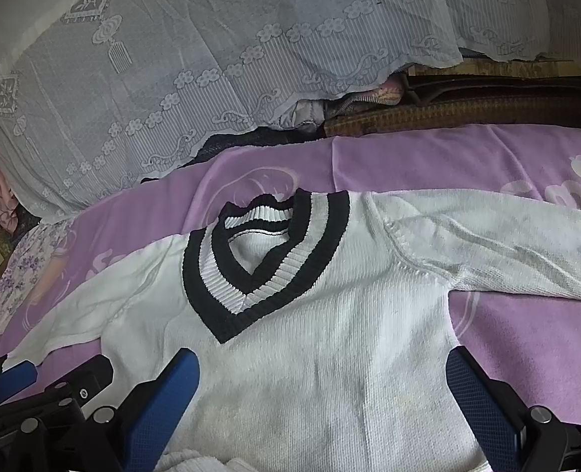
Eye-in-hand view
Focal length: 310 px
Operator: Between pixel (436, 286) and pixel (485, 96), which is at greater depth? Return JSON.
Robot: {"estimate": "pixel (485, 96)"}
Operator: Pixel (307, 122) and pixel (488, 348): distance? In centimetres, please. Return JSON.
Robot: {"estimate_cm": 55.8}
Operator: Work out how far pixel (307, 122) is from the camera's viewpoint. In centimetres, please. Return JSON.
Robot: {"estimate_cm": 61.6}
Operator: Distance of pixel (505, 63) from the lens? In centimetres, please. Return JSON.
Robot: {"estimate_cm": 42.8}
Operator: What's the z-distance of pixel (488, 348) from the camera? In centimetres, please. Return JSON.
Robot: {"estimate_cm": 16.4}
Operator: Find which of pixel (132, 39) and pixel (552, 272) lies farther from the camera. Return JSON.
Robot: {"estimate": "pixel (132, 39)"}
Operator: How far apart, point to point, are pixel (485, 96) and pixel (436, 286)? In centimetres, please. Return JSON.
Robot: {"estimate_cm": 50.6}
